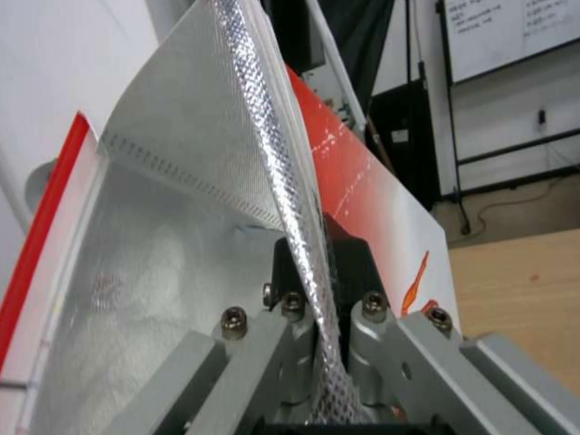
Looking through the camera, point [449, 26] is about 1.94 metres away.
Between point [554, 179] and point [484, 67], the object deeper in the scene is point [554, 179].
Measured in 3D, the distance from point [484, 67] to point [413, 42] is 0.52 metres.
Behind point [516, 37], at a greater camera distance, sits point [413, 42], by 0.38 metres.
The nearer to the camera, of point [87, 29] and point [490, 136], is point [87, 29].
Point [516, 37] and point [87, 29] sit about 2.29 metres from each other.
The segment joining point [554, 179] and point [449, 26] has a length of 1.25 metres.
